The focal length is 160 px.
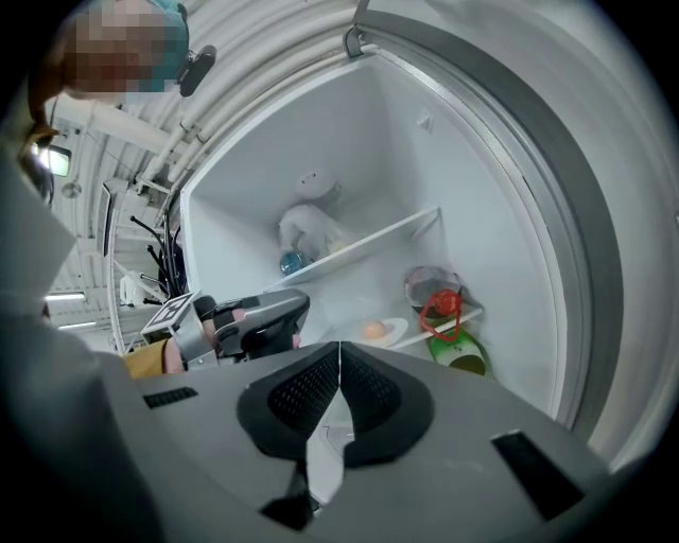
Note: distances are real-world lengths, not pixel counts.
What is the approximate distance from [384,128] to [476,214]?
0.815 ft

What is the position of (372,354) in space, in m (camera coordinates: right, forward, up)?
(0.019, 0.088, -0.051)

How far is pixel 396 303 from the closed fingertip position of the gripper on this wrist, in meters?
0.47

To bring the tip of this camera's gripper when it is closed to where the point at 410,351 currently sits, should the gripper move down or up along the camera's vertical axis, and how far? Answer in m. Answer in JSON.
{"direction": "down", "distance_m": 0.231}

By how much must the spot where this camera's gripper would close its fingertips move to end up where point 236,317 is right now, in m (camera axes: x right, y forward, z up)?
(-0.089, 0.022, 0.009)

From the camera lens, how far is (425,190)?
26.0 cm

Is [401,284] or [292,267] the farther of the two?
[401,284]

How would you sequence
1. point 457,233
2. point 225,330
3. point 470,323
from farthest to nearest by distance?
point 470,323
point 457,233
point 225,330

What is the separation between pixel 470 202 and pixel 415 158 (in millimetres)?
136

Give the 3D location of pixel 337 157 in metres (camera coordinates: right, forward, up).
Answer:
(-0.007, 0.313, 0.247)

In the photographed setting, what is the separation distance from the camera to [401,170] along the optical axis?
31.7 cm

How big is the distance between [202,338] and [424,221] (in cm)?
41.7

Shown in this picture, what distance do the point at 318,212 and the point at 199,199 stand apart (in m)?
0.28

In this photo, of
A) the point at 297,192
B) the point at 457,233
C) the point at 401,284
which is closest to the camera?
the point at 457,233

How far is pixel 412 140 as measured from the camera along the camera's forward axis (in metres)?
0.21

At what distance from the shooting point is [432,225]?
1.000ft

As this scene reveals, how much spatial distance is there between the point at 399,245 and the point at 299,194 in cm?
35.3

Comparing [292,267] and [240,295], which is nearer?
[240,295]

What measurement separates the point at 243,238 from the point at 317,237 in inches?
7.55

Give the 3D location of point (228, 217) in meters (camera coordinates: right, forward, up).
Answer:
(-0.263, 0.322, 0.120)

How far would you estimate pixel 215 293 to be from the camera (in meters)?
0.24

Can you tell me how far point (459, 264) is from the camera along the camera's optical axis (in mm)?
254

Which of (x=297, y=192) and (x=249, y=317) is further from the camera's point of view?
(x=297, y=192)

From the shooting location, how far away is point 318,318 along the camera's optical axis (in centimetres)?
53.0

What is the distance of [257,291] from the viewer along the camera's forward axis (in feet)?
1.09

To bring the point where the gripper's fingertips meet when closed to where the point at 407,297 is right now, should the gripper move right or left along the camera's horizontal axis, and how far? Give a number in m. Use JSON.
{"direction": "right", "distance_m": 0.142}

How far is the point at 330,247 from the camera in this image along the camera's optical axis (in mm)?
462
